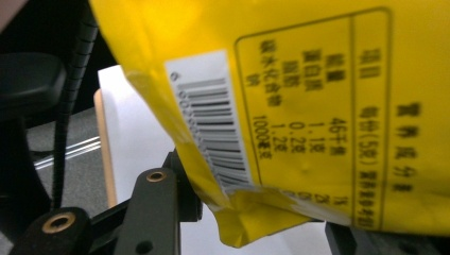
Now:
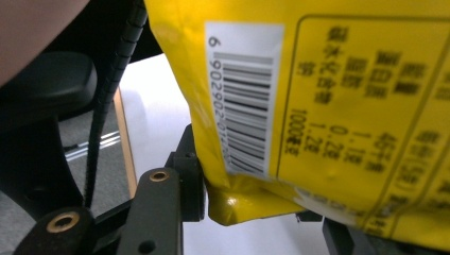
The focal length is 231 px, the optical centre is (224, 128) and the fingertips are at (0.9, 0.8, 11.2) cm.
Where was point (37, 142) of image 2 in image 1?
[1, 145]
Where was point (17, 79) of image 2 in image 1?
out of view
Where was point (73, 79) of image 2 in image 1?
[40, 79]
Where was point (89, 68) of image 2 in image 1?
[58, 69]
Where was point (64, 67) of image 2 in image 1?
[30, 67]
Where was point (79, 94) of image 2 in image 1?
[45, 93]
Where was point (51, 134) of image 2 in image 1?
[17, 134]
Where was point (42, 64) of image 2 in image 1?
[8, 64]
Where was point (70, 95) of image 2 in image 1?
[37, 94]
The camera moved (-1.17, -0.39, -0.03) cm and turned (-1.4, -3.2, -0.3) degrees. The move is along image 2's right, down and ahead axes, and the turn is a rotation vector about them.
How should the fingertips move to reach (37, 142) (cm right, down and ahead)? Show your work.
Match in image 1: (1, 145)
Lens distortion: small
Without the rotation = (1, 145) rotated by (1.4, 3.2, 0.3) degrees = (25, 138)
Parallax in x = 25 - 37 = -12 px
Pixels from centre = 25 - 224 = -199 px
Depth = (focal length · move right - pixels from centre · move ahead) / parallax = (231 · (-1.17) - (-199) · (-0.03)) / (-12) = (-270.27 - 5.97) / (-12) = -276.24 / (-12) = 23.0 cm
Right of the camera ≈ -18.8 cm
Down from the camera ≈ 1.5 cm
From the fingertips = (right, down, depth) - fingertips = (-18.8, 1.5, 23.0) - (0.9, 0.8, 11.2) = (-19.7, 0.7, 11.8) cm
Between the fingers? no
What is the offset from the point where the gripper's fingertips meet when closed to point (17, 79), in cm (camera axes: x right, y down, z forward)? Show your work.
Match in image 1: out of view, so can't triangulate
Depth ≈ 18.8 cm
Right of the camera ≈ -17.0 cm
Down from the camera ≈ -4.0 cm
From the fingertips = (right, down, depth) - fingertips = (-17.0, -4.0, 18.8) - (0.9, 0.8, 11.2) = (-17.9, -4.8, 7.6) cm
Between the fingers? no
